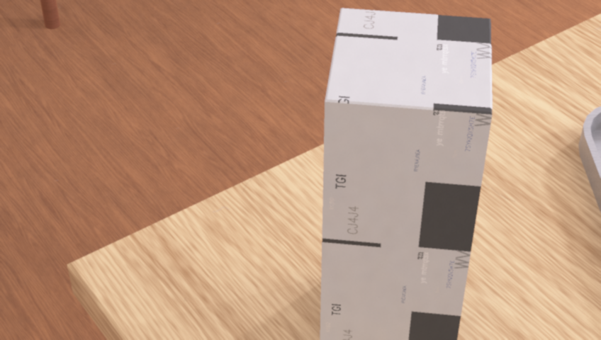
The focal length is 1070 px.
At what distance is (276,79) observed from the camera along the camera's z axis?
1.850 m

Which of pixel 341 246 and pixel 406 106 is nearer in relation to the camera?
pixel 406 106

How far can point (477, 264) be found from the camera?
0.642 m

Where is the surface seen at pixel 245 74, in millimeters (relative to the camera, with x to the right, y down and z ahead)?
(-96, -167, 1862)

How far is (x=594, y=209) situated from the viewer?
2.222 ft

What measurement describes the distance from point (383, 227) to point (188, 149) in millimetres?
1232

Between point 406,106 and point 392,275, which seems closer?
point 406,106

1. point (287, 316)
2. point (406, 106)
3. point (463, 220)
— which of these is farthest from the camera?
point (287, 316)

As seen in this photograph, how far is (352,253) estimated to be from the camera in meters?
0.518

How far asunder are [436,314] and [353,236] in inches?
2.63

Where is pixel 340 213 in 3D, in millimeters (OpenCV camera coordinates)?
(19, 20, 501)

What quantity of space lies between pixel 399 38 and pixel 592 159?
0.249 m

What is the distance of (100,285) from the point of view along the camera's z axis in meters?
0.629

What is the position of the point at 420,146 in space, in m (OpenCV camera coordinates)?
(0.052, -0.010, 0.467)

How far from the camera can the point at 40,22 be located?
1978mm

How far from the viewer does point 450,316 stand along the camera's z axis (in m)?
0.540

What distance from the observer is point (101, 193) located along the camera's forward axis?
1637 mm

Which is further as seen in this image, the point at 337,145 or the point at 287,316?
the point at 287,316

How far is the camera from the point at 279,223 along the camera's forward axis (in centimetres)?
66.8

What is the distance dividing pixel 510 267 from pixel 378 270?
0.147 m

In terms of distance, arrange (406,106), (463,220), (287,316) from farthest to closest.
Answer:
(287,316) > (463,220) > (406,106)

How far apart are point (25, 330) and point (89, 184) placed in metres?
0.291

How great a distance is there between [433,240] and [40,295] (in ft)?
3.531
